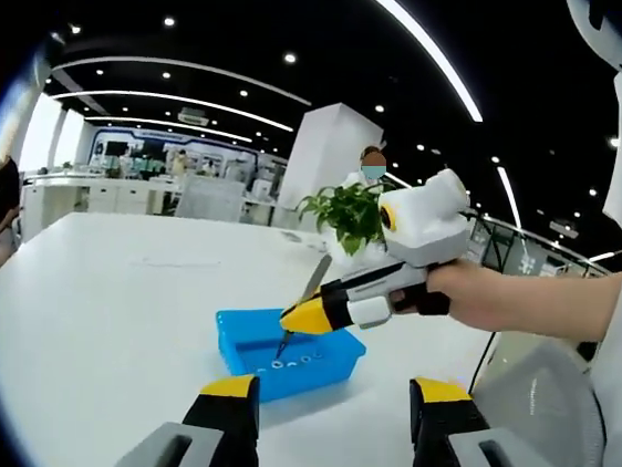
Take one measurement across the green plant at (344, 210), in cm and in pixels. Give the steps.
Real size ≈ 21.7 cm
Opposite edges: (344, 187), (344, 249)
Size in pixels = 249 − 187 = 62 px
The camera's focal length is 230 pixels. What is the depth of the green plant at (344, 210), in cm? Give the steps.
Depth = focal length × real size ÷ size in pixels = 230 × 21.7 ÷ 62 = 80.5 cm
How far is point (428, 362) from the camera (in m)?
0.389
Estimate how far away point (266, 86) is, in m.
2.748
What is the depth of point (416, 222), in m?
0.176
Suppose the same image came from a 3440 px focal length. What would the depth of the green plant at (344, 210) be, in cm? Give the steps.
Depth = focal length × real size ÷ size in pixels = 3440 × 21.7 ÷ 62 = 1204.0 cm
